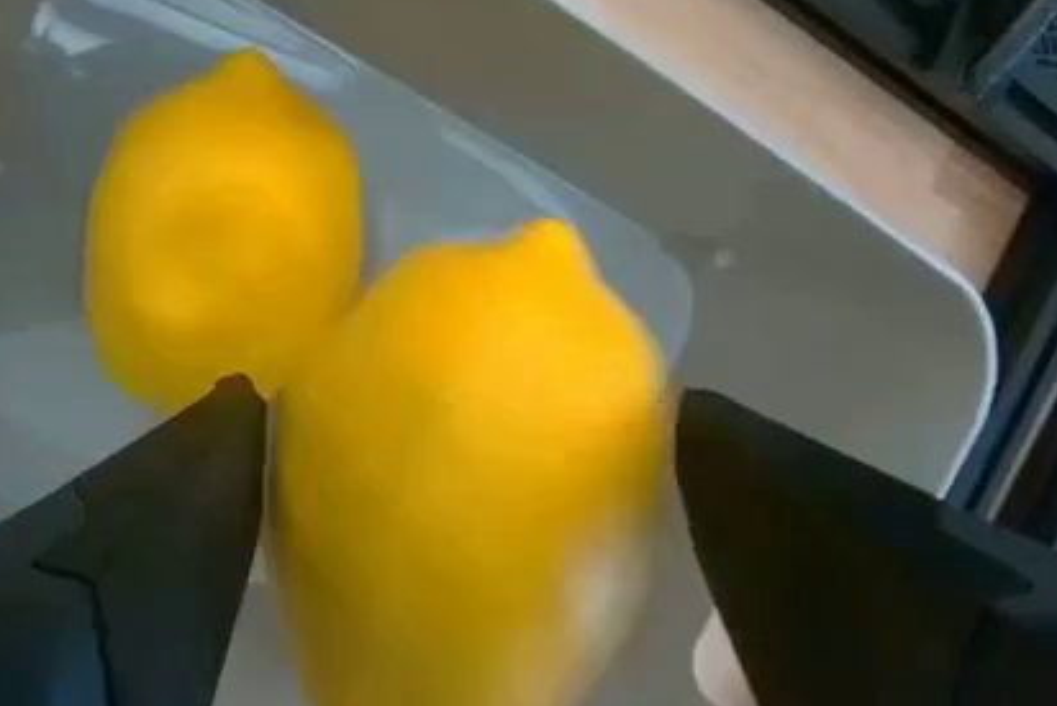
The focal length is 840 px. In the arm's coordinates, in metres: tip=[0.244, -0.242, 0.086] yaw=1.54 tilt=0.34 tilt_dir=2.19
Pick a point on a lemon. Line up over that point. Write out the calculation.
Lemon: at (463, 460)
Where the gripper would land: (487, 414)
Offset right in the image ≈ -0.008 m
Offset up in the image ≈ 0.000 m
Image right, in the arm's axes = (cos(yaw), sin(yaw)) = (cos(1.54), sin(1.54)) = (0.031, 1.000)
Image up, in the arm's axes = (-sin(yaw), cos(yaw)) = (-1.000, 0.031)
Move = offset right · image right + offset up · image up = -0.008 · (0.031, 1.000) + 0.000 · (-1.000, 0.031) = (0.000, -0.008) m
Target = tip + move = (0.244, -0.242) + (0.000, -0.008) = (0.244, -0.250) m
Distance to move = √(0.000² + (-0.008)²) = 0.008 m
Lined up before the move (within 0.02 m)? 0.008 < 0.02, so yes
